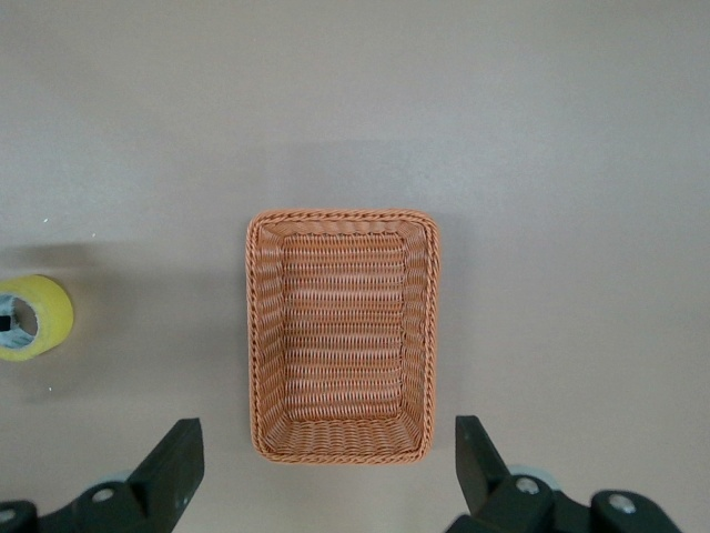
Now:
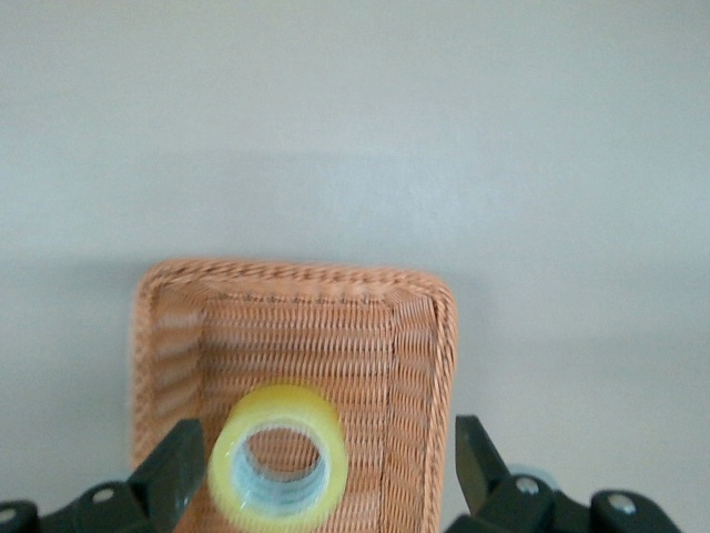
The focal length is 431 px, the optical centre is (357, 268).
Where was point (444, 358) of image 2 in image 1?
[432, 262]
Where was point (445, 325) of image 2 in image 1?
[432, 242]
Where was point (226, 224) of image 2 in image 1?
[295, 190]
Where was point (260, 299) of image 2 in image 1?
[318, 235]
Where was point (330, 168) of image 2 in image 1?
[358, 150]
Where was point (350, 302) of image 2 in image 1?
[374, 234]
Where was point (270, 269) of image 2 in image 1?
[323, 214]
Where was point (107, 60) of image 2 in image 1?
[219, 93]
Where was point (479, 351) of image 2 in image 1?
[462, 264]
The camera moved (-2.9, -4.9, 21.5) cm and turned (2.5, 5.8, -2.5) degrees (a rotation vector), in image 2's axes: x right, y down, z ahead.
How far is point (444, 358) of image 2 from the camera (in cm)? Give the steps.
Match in image 1: (432, 262)
Lens distortion: small
With the camera's turn undone = (432, 262) rotated by (-2.5, -5.8, 2.5) degrees = (387, 283)
Shift in y = 283 − 358 = -75 px
Pixels from centre = 283 − 268 = 15 px
Depth = (focal length × move down − pixels from centre × move ahead) / shift = (431 × (-4.9) − 15 × 21.5) / (-75) = (-2111.9 − 322.5) / (-75) = -2434.4 / (-75) = 32.5 cm
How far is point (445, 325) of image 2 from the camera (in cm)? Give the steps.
Match in image 1: (432, 242)
Lens distortion: small
With the camera's turn undone = (432, 242) rotated by (-2.5, -5.8, 2.5) degrees = (388, 263)
Shift in y = 263 − 325 = -62 px
Pixels from centre = 263 − 268 = -5 px
Depth = (focal length × move down − pixels from centre × move ahead) / shift = (431 × (-4.9) − (-5) × 21.5) / (-62) = (-2111.9 − (-107.5)) / (-62) = -2004.4 / (-62) = 32.3 cm
